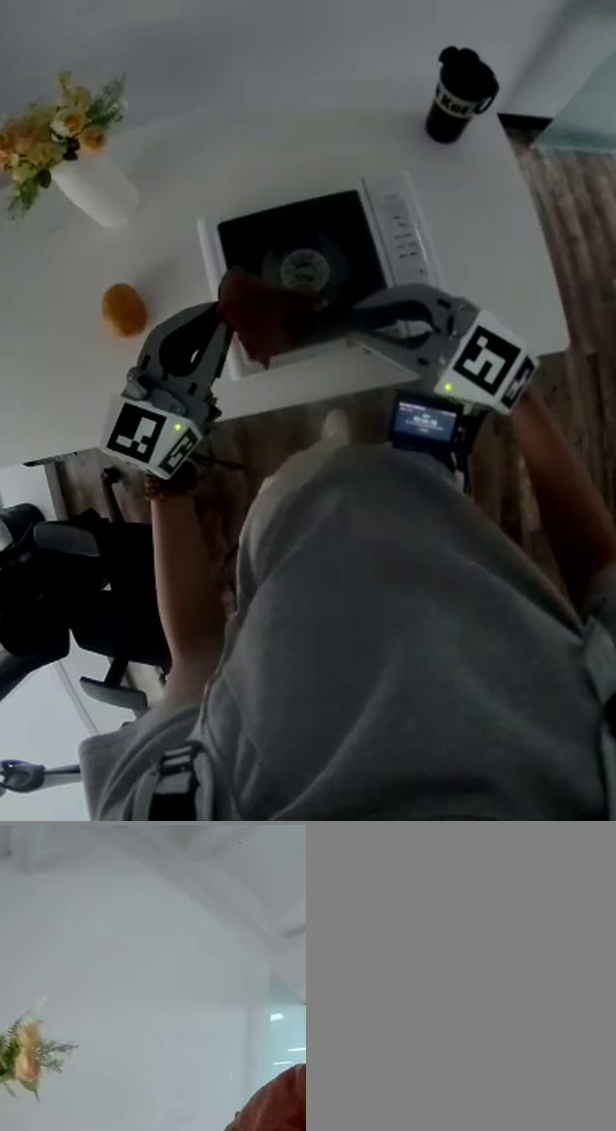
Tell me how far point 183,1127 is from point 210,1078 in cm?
32.6

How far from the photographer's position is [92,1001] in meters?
1.00

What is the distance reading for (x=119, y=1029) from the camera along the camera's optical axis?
39.13 inches

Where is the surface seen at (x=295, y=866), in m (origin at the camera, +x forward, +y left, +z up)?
(1.639, -1.227, 1.229)

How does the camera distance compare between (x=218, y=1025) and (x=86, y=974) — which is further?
(x=218, y=1025)

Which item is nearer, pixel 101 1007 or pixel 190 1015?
pixel 101 1007

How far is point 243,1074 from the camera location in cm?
115.0

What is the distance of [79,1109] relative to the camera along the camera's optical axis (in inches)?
30.84

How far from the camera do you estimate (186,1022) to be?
1150mm

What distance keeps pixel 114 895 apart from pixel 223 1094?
4.442 ft

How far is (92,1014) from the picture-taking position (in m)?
0.98

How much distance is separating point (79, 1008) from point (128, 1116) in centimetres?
51.8

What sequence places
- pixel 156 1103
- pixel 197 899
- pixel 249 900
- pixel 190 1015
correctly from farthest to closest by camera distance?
pixel 249 900
pixel 197 899
pixel 190 1015
pixel 156 1103

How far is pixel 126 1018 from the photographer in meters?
1.03

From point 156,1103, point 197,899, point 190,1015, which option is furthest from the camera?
point 197,899

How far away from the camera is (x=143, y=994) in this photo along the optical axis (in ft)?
3.65

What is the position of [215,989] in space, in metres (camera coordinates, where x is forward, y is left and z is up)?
(1.339, -0.409, -0.065)

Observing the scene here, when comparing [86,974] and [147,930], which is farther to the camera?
[147,930]

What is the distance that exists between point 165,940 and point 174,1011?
448 millimetres

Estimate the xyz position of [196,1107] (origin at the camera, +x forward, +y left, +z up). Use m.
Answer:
(0.950, -0.178, -0.701)

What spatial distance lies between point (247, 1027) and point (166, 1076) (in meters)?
0.73

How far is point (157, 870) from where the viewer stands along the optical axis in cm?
161.5

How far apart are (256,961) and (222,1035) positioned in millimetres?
850
